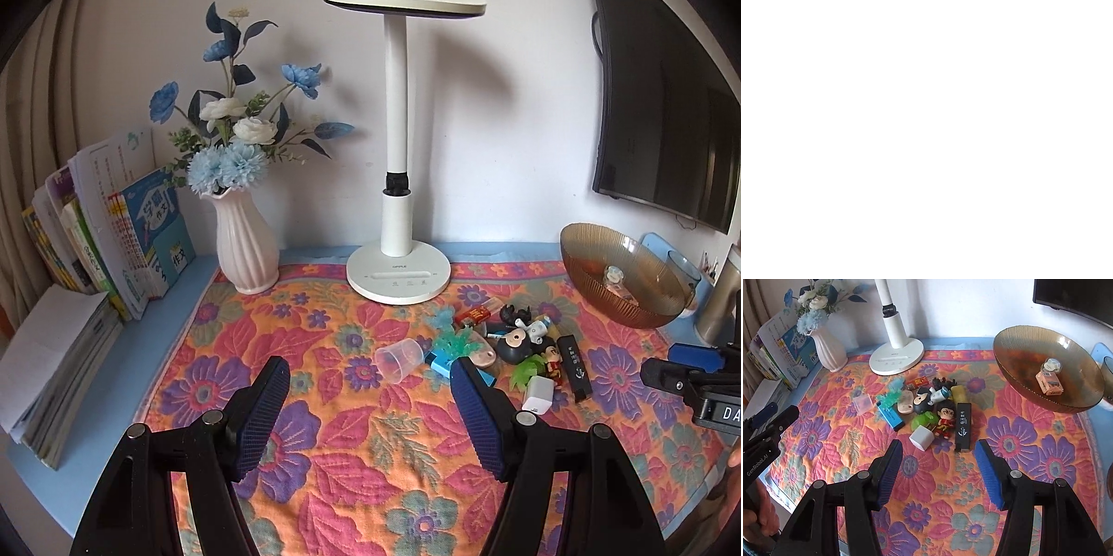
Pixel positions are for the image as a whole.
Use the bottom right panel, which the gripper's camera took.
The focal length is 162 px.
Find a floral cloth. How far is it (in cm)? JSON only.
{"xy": [1014, 433], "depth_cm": 24.6}
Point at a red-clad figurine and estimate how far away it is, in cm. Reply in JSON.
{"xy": [945, 417], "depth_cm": 26.3}
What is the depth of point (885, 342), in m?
0.519
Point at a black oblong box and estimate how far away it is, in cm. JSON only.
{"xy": [963, 425], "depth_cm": 25.0}
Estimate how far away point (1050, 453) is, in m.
0.209
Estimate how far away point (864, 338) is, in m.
0.514
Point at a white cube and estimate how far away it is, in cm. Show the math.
Location: (921, 437)
Edge pixels: (915, 446), (928, 429)
Apparent size = √((928 − 915)² + (446 − 429)²) = 21 px
True size ≈ 3.3 cm
Distance from the camera = focal length × true size ÷ apparent size = 162 × 3.3 ÷ 21 = 25.5 cm
